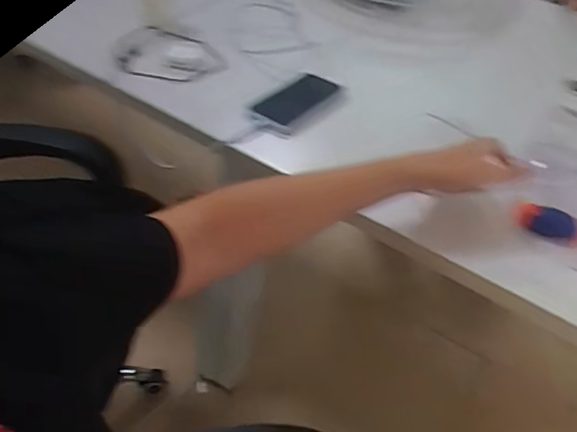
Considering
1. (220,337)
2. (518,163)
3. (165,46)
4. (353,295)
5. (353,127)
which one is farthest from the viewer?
(353,295)

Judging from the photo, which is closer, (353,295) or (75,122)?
(75,122)

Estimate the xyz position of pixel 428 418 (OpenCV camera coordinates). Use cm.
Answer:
(42.9, 62.2, 160.9)

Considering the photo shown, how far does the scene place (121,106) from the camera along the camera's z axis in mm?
765

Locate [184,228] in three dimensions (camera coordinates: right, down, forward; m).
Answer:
(-0.089, 0.010, 0.447)

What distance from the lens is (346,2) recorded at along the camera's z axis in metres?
1.137

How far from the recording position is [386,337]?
1590 millimetres

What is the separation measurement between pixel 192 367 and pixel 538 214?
2.935ft

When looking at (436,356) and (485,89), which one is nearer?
(485,89)

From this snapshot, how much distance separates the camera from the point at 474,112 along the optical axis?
1.004m

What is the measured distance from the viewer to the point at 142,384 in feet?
3.942

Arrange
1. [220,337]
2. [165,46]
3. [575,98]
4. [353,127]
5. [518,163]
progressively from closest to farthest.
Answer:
[518,163] → [353,127] → [165,46] → [575,98] → [220,337]

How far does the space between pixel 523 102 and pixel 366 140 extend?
0.405 metres

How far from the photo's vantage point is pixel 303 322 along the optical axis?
1.353 m

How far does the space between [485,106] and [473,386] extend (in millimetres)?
933

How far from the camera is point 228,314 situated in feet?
4.033

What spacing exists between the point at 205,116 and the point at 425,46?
0.456 meters

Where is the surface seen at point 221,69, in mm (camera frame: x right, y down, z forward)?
(-109, -237, 848)

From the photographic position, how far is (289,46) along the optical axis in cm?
86.9

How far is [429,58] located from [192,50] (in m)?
0.437

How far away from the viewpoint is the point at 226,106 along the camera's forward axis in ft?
2.565

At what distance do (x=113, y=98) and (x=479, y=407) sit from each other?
54.12 inches
